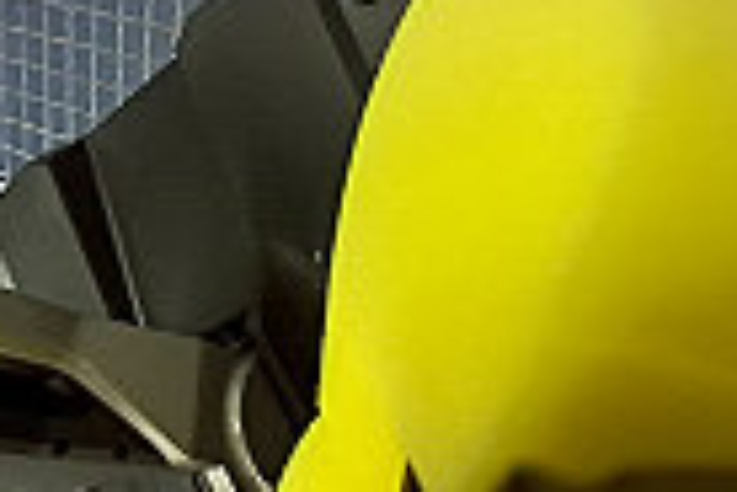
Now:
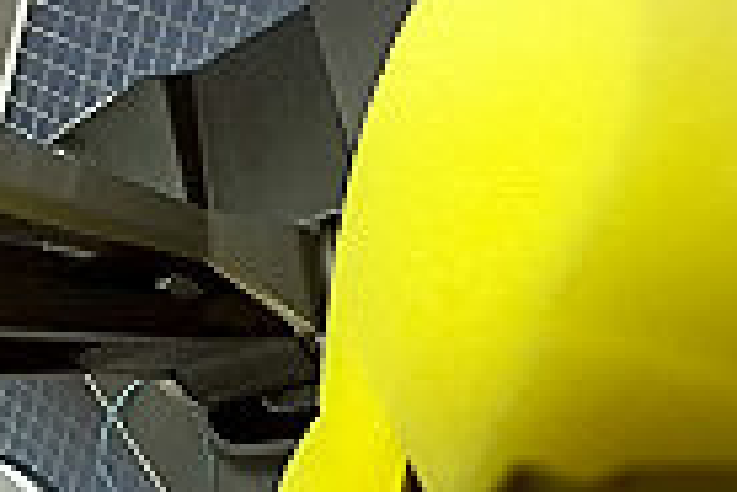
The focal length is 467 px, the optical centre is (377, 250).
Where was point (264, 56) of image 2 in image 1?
[154, 115]
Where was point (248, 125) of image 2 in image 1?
[153, 201]
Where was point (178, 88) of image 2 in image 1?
[70, 165]
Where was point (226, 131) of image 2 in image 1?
[133, 208]
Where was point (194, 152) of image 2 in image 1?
[104, 238]
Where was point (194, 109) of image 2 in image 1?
[95, 185]
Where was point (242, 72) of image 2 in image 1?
[136, 136]
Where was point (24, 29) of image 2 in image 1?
out of view
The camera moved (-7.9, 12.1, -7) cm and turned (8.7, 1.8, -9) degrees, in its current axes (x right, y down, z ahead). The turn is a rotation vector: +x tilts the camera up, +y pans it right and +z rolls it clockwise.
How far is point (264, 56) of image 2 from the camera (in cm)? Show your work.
Same point in image 1: (154, 115)
Lens distortion: small
Without the rotation = (154, 115) rotated by (-8.7, -1.8, 9) degrees = (162, 154)
Shift in x = 162 - 264 = -102 px
Pixels from centre = 162 - 377 = -215 px
Depth = (focal length × move right - pixels from centre × move ahead) / shift = (467 × (-7.9) - (-215) × (-7)) / (-102) = (-3689.3 - 1505) / (-102) = -5194.3 / (-102) = 50.9 cm
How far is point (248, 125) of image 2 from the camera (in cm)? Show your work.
Same point in image 1: (153, 201)
Lens distortion: small
Without the rotation = (153, 201) rotated by (-8.7, -1.8, 9) degrees = (142, 236)
Shift in y = 236 - 125 = 111 px
Pixels from centre = 236 - 250 = -14 px
Depth = (focal length × move down - pixels from centre × move ahead) / shift = (467 × 12.1 - (-14) × (-7)) / 111 = (5650.7 - 98) / 111 = 5552.7 / 111 = 50.0 cm
